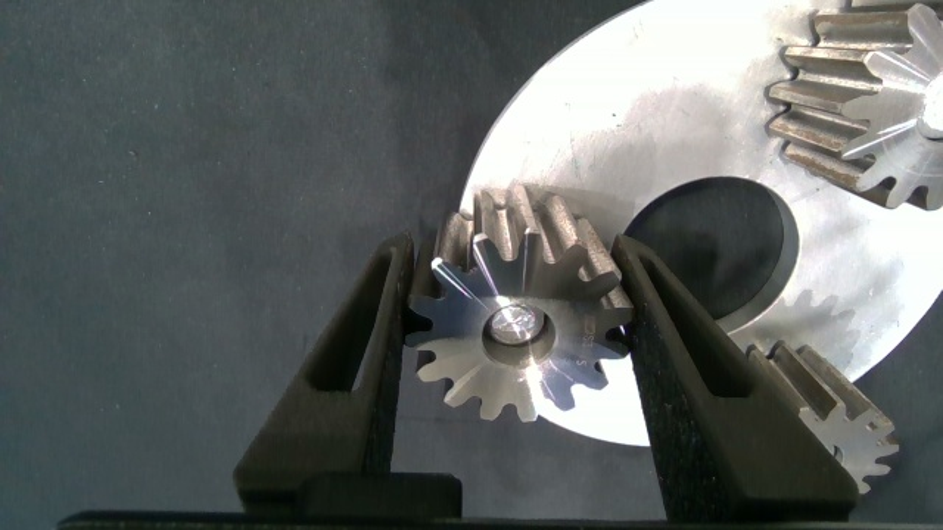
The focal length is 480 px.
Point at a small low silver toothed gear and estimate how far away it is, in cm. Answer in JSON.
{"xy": [528, 308], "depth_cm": 10.4}
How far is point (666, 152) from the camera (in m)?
0.119
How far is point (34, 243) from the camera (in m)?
0.140
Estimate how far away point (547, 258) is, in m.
0.098
